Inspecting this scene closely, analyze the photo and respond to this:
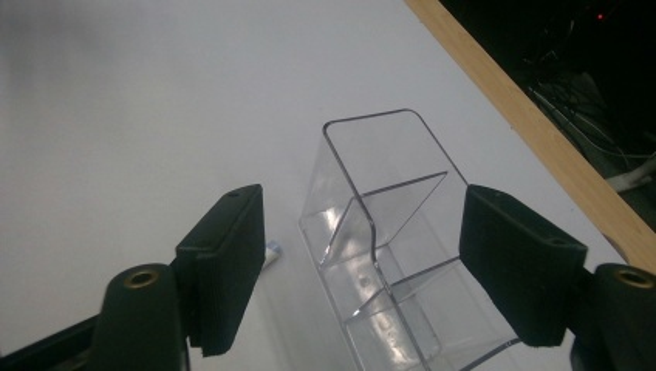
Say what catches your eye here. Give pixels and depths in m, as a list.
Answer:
- box (387, 248): 0.258 m

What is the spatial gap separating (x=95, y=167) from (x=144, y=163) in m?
0.03

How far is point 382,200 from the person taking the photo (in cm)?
18.0

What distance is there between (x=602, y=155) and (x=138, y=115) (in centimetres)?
196.0

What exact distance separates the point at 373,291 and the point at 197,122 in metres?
0.21

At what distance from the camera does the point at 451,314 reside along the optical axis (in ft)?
0.70

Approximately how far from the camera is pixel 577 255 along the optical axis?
6.9cm

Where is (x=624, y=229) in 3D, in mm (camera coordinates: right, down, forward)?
(304, 46, 343)

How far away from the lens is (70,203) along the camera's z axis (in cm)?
22.4

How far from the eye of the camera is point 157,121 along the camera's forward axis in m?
0.28

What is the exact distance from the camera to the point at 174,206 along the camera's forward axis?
23.9 centimetres

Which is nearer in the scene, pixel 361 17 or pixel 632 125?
pixel 361 17

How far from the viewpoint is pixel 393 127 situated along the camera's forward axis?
197 mm

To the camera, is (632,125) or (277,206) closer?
(277,206)

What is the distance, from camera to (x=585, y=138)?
64.11 inches

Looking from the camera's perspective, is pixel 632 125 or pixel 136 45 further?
pixel 632 125

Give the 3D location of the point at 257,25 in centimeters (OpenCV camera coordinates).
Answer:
(-8.0, -18.3, 38.4)

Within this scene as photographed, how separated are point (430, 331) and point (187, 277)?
0.21 metres
